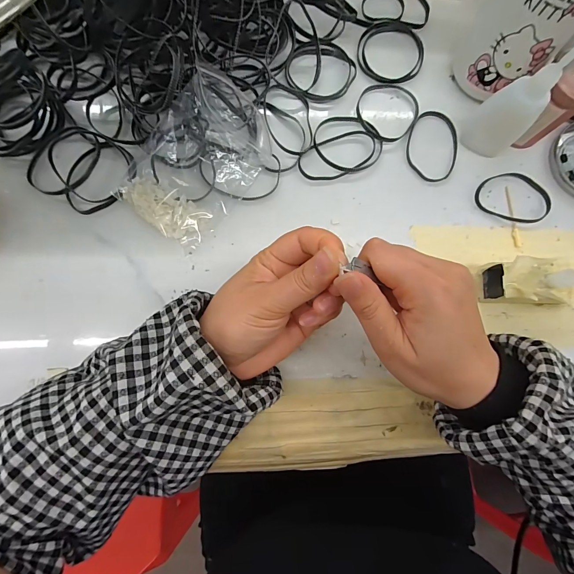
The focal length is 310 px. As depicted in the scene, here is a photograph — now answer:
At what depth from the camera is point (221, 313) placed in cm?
19.5

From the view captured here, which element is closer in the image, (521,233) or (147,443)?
(147,443)

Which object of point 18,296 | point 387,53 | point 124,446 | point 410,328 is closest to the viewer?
point 410,328

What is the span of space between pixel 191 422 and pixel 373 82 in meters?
0.34

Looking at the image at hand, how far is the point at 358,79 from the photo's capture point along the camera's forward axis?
303 millimetres

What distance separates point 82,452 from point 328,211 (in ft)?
0.83

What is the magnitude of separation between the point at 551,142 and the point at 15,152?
485mm

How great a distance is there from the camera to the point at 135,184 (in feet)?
0.90

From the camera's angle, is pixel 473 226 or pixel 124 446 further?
pixel 473 226

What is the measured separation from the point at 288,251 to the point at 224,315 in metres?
0.06

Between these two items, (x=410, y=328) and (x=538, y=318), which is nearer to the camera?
(x=410, y=328)

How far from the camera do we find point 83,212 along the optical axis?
10.86 inches

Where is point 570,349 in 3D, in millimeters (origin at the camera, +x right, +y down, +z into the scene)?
(261, 58, 276)

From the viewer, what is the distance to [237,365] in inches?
7.95

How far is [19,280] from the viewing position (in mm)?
271

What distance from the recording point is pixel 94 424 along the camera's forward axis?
7.68 inches

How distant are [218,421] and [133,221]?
18.3 centimetres

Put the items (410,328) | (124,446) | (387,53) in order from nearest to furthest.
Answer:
(410,328) < (124,446) < (387,53)

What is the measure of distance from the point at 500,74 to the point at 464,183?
0.09m

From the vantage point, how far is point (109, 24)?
28.2 cm

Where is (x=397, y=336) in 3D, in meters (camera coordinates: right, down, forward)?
(0.064, 0.029, 0.176)

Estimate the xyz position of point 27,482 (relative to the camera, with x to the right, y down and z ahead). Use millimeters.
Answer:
(-158, 119, 189)

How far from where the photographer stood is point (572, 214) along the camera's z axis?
0.941ft
